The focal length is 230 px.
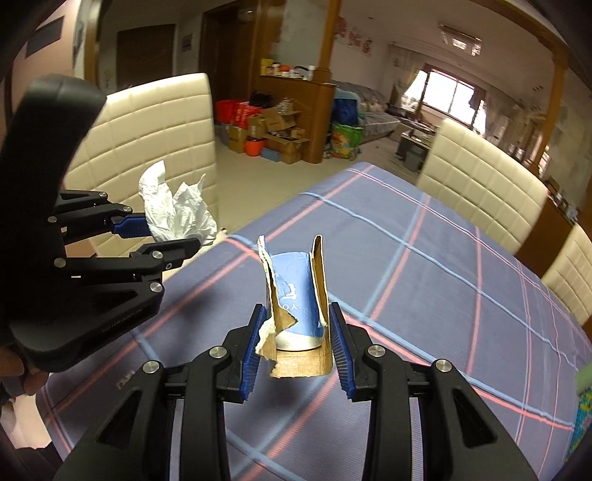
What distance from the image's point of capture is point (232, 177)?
191.1 centimetres

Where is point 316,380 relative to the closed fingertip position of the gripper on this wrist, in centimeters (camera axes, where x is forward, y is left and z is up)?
(5.3, -1.8, -7.9)

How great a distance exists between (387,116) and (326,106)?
2885mm

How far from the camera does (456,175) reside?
19.68 inches

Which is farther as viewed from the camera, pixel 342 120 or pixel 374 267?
pixel 342 120

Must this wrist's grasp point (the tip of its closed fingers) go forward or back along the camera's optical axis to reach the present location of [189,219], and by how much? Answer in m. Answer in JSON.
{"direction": "forward", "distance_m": 0.027}

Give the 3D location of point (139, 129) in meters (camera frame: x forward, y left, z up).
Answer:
(0.359, 0.344, 0.270)

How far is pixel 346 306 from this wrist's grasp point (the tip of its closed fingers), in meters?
0.128

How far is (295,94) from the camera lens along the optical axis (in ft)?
6.261

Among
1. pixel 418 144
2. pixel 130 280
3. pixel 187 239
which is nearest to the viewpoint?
pixel 130 280

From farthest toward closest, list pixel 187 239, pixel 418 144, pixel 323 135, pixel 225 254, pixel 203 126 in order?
pixel 418 144, pixel 323 135, pixel 203 126, pixel 225 254, pixel 187 239

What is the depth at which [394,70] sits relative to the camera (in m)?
3.870

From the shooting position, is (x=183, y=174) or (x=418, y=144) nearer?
(x=183, y=174)

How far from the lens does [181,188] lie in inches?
5.99

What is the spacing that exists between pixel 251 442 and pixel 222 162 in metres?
2.351

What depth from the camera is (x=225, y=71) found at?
2.385m

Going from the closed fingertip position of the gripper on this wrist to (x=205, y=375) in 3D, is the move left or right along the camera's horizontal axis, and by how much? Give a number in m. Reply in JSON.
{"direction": "left", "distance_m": 0.031}

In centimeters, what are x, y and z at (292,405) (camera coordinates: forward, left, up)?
(16.3, 0.3, -13.1)

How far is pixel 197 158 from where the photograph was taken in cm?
51.4

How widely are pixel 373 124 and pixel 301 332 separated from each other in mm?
3673

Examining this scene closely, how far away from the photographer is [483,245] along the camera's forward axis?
376 millimetres

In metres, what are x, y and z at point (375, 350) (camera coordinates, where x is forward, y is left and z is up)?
(0.077, -0.030, -0.038)

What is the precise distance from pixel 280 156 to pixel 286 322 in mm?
2323

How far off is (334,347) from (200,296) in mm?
175

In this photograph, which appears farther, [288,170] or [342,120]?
[342,120]

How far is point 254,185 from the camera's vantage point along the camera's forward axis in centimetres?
184.5

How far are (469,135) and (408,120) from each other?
5150 millimetres
